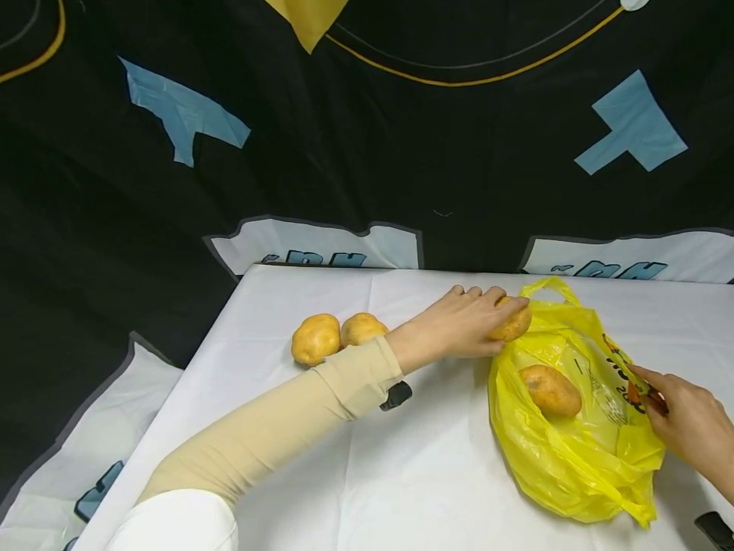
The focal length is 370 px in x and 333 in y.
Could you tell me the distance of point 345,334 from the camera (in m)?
0.56

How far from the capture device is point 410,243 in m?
0.68

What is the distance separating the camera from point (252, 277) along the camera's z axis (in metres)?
0.73

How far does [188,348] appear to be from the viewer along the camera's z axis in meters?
0.60

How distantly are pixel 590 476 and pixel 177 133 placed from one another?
2.051 ft

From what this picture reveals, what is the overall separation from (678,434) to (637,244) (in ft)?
1.25

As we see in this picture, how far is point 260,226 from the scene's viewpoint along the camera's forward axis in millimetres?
692

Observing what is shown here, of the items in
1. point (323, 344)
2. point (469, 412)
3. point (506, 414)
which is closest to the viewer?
point (506, 414)

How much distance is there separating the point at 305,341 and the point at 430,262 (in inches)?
11.19

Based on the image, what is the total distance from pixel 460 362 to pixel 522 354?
98 mm

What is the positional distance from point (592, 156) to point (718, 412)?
354 millimetres

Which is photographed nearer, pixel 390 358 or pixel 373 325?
pixel 390 358

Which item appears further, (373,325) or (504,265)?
(504,265)

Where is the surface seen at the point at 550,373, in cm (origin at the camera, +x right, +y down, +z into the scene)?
(24.3, 14.6, 46.5)

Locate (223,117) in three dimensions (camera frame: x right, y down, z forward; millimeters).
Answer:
(-181, -225, 510)

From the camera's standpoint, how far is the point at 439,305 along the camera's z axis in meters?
0.40

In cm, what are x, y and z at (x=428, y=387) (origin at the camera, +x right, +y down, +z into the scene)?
(8.8, 18.1, 52.8)

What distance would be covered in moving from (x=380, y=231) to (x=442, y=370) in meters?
0.28

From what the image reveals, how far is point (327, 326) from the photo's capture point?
565 millimetres

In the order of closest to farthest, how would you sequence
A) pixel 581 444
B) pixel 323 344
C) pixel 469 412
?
pixel 581 444
pixel 469 412
pixel 323 344

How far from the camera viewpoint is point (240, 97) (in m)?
0.48

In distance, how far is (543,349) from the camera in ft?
1.79
